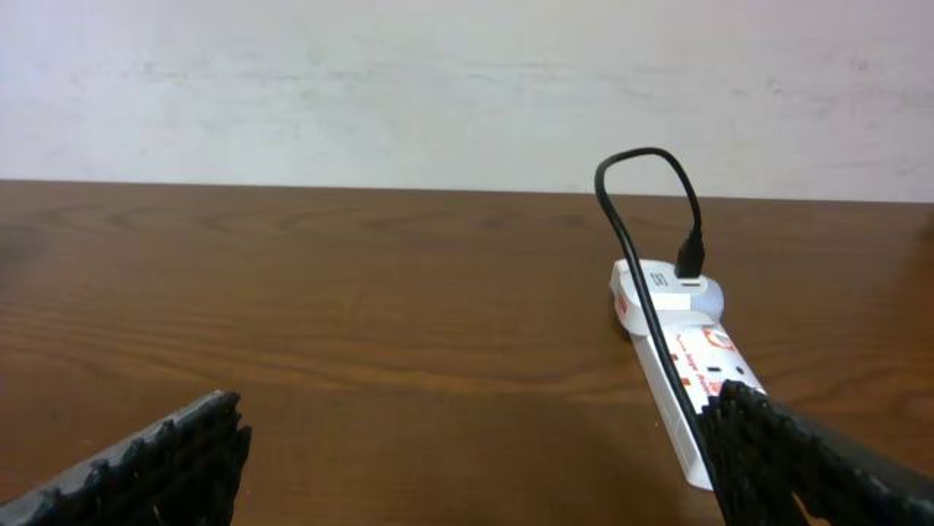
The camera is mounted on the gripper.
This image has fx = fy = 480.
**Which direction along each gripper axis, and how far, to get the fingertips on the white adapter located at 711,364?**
16.0 cm right, 11.7 cm down and 18.0 cm forward

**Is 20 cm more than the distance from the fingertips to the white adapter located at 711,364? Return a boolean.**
False

